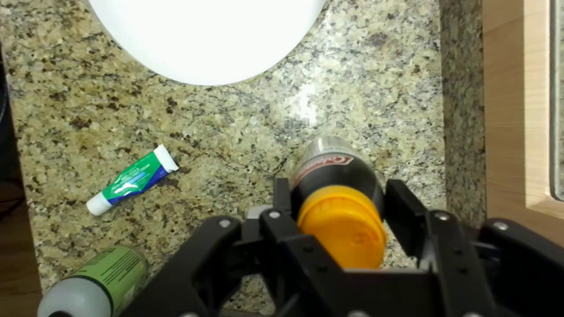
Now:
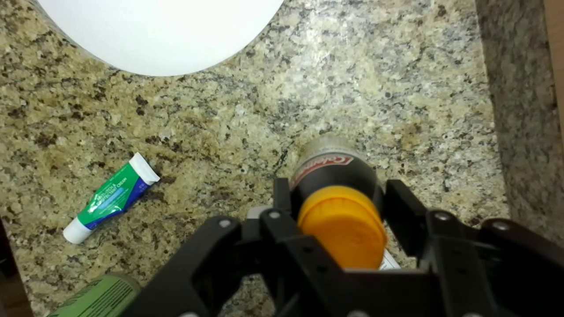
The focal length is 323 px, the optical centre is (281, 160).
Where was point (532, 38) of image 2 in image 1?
[474, 102]
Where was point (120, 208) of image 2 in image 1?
[139, 189]
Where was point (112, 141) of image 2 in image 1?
[140, 131]
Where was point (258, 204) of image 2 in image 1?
[257, 199]
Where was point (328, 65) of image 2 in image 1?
[328, 96]
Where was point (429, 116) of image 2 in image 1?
[398, 146]
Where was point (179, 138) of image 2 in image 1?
[199, 137]
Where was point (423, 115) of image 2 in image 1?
[394, 144]
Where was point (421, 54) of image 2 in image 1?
[398, 99]
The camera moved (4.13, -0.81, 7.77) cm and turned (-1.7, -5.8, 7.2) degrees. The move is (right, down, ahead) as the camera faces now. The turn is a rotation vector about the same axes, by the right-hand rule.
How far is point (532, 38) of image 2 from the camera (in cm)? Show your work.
Match in image 1: (474, 102)
Lens distortion: small
Without the rotation = (474, 102) rotated by (1.7, 5.8, -7.2) degrees = (513, 60)
Shift in y = 60 - 38 = 22 px
Pixels from centre = 60 - 160 = -100 px
Depth = (focal length * move down - pixels from centre * move ahead) / shift = (323 * (-0.81) - (-100) * 7.77) / 22 = (-261.63 - (-777)) / 22 = 515.37 / 22 = 23.4 cm
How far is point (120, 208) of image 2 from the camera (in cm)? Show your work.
Match in image 1: (139, 189)
Lens distortion: small
Without the rotation = (139, 189) rotated by (1.7, 5.8, -7.2) degrees = (181, 193)
Shift in x = 181 - 120 = 61 px
Pixels from centre = 181 - 281 = -100 px
Depth = (focal length * move right - pixels from centre * move ahead) / shift = (323 * 4.13 - (-100) * 7.77) / 61 = (1333.99 - (-777)) / 61 = 2110.99 / 61 = 34.6 cm
